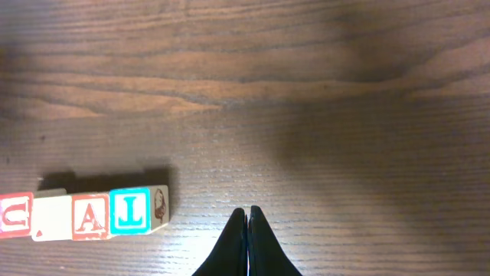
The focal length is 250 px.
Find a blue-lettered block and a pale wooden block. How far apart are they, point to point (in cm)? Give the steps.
Blue-lettered block: at (130, 200), depth ≈ 16.7 cm
Pale wooden block: at (51, 208), depth ≈ 17.5 cm
Offset across the image ≈ 6.0 cm
Depth offset = 17.5 - 16.7 = 0.8 cm
Total distance = sqrt(offset across the image^2 + depth offset^2) = sqrt(6.0^2 + 0.8^2) = 6.1 cm
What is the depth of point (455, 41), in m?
0.181
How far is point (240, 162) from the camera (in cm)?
19.1
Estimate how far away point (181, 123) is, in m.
0.202
